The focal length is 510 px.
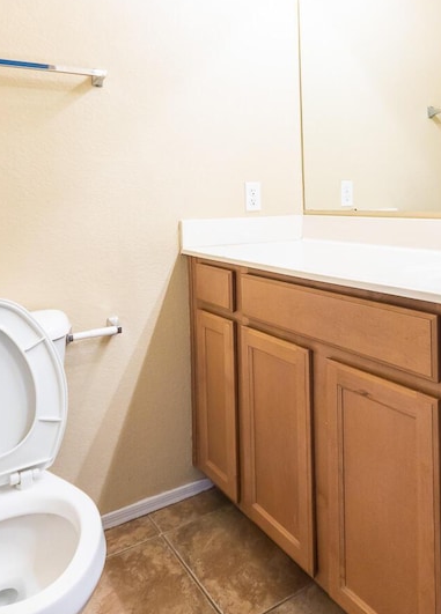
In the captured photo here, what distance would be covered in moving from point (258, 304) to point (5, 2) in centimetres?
108

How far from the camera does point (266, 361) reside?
1.39 meters

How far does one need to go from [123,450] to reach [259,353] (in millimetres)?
640

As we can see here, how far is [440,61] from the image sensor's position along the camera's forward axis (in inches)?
55.4

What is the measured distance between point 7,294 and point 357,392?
1.00m

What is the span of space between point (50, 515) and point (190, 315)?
29.6 inches

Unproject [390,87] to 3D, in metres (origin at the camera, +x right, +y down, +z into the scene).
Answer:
(0.57, -0.74, 1.59)

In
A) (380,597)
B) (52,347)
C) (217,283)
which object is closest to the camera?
(380,597)

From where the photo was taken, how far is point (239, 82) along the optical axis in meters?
1.74

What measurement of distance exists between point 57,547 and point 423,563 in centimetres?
77

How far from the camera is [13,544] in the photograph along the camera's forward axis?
125cm

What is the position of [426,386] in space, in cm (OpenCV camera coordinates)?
(38, 14, 92)

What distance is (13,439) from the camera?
1.28m

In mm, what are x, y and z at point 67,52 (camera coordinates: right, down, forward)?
(-451, -755, 1458)

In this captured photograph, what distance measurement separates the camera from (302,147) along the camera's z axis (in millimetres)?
1917

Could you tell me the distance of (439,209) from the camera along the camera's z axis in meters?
1.44

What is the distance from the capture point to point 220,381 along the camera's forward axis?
1.65m

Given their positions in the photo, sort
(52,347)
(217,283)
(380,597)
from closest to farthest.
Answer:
(380,597), (52,347), (217,283)

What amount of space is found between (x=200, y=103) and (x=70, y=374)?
3.21ft

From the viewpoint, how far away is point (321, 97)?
1823 millimetres

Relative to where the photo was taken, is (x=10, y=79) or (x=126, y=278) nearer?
(x=10, y=79)

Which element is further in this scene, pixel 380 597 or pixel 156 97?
pixel 156 97
